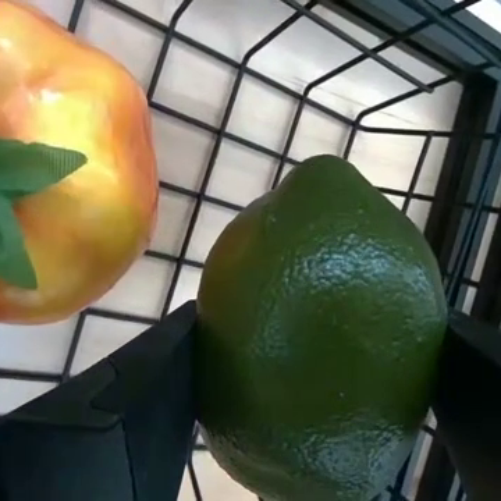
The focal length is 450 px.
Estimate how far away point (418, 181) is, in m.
0.22
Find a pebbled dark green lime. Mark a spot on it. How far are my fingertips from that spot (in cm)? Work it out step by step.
Where the fingertips would meet: at (322, 324), depth ≈ 10.9 cm
Pebbled dark green lime: at (323, 313), depth ≈ 8.3 cm
Ahead = object depth − fingertip depth = 8.3 − 10.9 = -2.6 cm
Right of the fingertips ≈ -0.2 cm
Down from the fingertips ≈ -0.6 cm
Distance = √(ahead² + right² + down²) = √((-2.6)² + (-0.2)² + (-0.6)²) = 2.7 cm
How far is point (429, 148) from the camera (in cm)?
21.8
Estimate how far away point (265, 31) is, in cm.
17.1
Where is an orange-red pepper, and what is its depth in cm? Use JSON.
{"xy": [63, 98], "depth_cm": 8.9}
